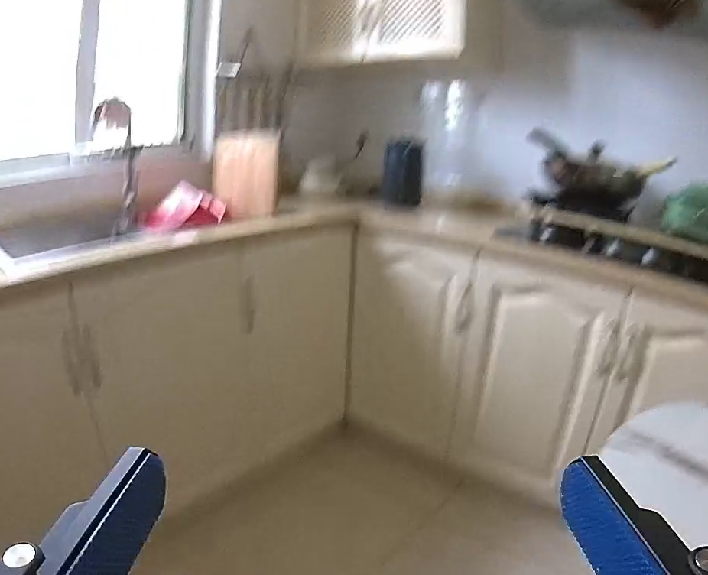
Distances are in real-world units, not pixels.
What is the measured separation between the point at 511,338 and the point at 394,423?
51.5 centimetres

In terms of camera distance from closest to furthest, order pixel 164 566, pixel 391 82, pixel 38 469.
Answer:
pixel 38 469 → pixel 164 566 → pixel 391 82

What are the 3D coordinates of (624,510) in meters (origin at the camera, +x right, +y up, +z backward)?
(0.051, -0.041, -0.072)

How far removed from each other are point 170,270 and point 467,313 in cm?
73.3

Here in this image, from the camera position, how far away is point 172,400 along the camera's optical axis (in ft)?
3.42

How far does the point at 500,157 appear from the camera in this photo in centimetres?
163.9

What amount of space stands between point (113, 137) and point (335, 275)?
79.1 cm

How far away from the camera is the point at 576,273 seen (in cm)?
100.8

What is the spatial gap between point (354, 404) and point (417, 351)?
350mm

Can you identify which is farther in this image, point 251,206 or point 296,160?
point 296,160

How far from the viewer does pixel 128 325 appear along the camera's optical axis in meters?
0.92

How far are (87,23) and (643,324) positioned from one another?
1.85 metres

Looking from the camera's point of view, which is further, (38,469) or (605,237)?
(605,237)

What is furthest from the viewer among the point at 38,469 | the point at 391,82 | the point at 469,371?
the point at 391,82

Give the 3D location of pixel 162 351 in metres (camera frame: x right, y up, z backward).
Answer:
(-0.424, -0.137, -0.996)

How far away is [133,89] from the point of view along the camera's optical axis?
4.824 feet

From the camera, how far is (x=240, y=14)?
1555 millimetres

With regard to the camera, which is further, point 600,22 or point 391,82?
point 391,82

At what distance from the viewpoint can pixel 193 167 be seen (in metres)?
1.48

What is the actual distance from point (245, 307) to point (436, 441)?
2.249 ft

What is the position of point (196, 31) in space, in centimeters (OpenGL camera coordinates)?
(-59.0, 97.2, -155.7)

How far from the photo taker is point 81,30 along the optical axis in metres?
1.25

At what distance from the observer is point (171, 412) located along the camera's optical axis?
1.05 m
